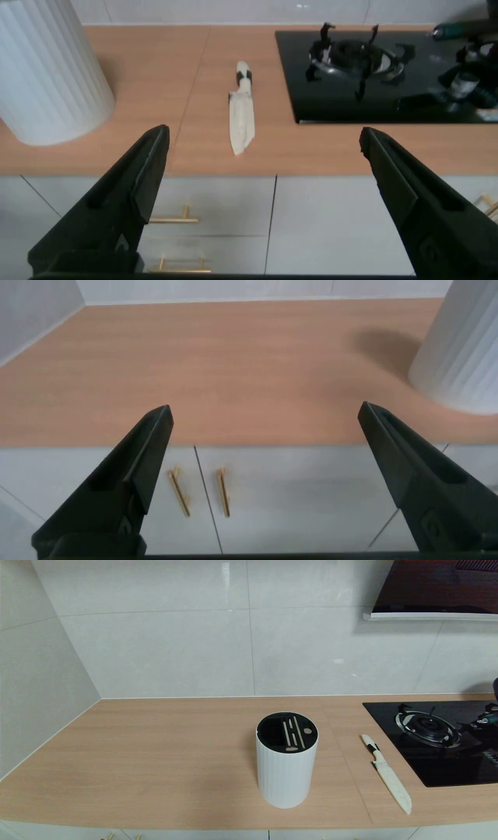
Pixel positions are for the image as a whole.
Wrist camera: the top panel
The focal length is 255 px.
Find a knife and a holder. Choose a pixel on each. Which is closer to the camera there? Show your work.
Knife: at (242, 117), depth ≈ 41.0 cm
Holder: at (47, 74), depth ≈ 33.1 cm
Comparison: 33.1 < 41.0
Answer: holder
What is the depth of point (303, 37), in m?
0.666
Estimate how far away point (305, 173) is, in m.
0.363
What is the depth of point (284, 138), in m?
0.397
